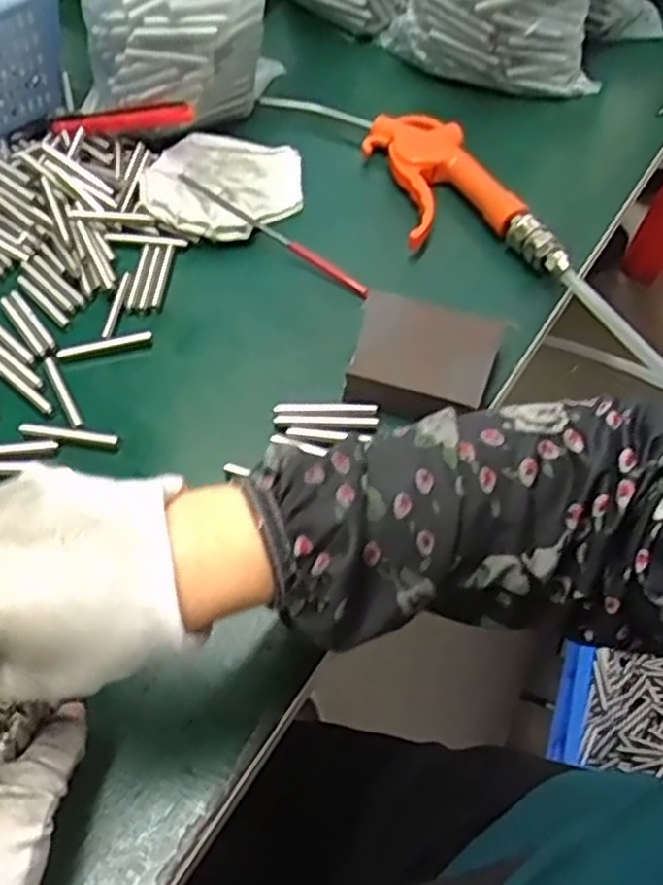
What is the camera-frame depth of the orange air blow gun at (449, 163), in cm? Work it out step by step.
Edges: (418, 114), (563, 281)
Physical size across the view ≈ 14.9 cm
Size in pixels = √((563 − 418)² + (281 − 114)²) = 221 px
Focal length ≈ 770 px
Depth = focal length × physical size / size in pixels = 770 × 14.9 / 221 = 51.9 cm
